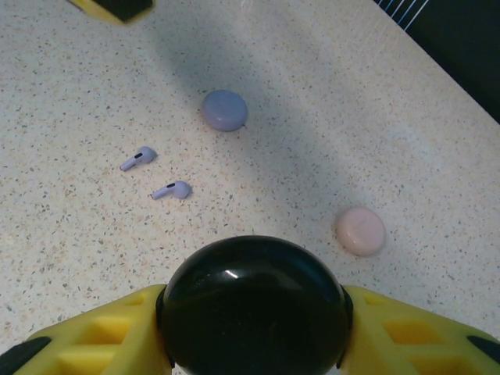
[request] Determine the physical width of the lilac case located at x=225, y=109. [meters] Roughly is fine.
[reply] around 0.05 m
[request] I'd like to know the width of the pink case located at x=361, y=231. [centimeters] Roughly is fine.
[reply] around 5 cm
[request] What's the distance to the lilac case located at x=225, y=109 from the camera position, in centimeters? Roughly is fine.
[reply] around 32 cm
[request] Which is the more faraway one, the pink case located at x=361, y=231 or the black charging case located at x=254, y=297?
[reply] the pink case
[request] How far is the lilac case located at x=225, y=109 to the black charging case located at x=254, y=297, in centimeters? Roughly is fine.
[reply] around 28 cm
